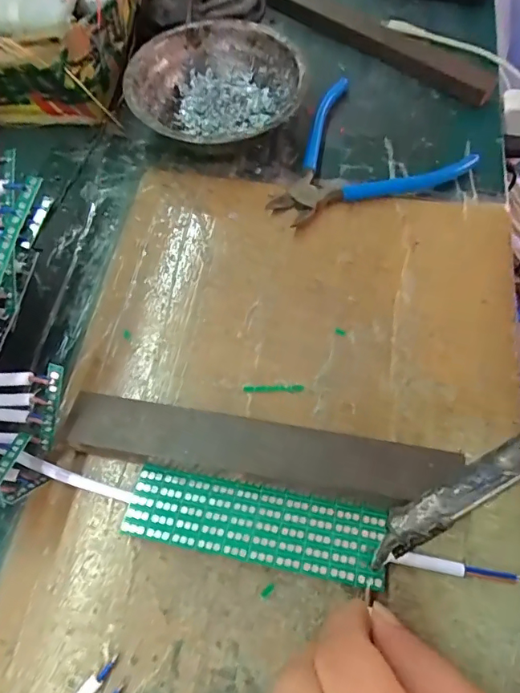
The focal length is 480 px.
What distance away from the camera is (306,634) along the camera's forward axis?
0.224 meters

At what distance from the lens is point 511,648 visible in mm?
220

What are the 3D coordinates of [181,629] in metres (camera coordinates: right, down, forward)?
(-0.037, 0.134, 0.228)

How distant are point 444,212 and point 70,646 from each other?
0.336 metres

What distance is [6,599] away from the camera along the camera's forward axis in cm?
23.7

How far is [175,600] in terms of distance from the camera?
0.233 meters

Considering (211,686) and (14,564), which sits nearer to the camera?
(211,686)

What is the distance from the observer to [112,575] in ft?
0.781

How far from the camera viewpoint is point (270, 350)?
28.8cm

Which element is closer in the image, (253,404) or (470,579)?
(470,579)

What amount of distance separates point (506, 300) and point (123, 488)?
0.252m

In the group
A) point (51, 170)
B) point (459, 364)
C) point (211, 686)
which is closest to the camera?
point (211, 686)

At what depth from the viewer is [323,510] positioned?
24.4 centimetres

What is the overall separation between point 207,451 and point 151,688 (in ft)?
0.354

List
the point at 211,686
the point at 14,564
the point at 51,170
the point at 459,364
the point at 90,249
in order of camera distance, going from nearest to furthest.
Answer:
the point at 211,686 < the point at 14,564 < the point at 459,364 < the point at 90,249 < the point at 51,170

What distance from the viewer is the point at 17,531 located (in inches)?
9.87

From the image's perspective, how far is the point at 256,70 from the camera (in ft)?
1.234

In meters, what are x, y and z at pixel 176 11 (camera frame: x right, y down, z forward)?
(-0.070, -0.281, 0.402)

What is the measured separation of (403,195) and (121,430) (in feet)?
0.801

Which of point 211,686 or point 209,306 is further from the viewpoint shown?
point 209,306

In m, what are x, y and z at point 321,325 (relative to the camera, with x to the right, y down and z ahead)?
(0.038, -0.013, 0.295)

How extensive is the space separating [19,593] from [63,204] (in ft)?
0.816

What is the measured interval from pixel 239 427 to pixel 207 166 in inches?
8.06
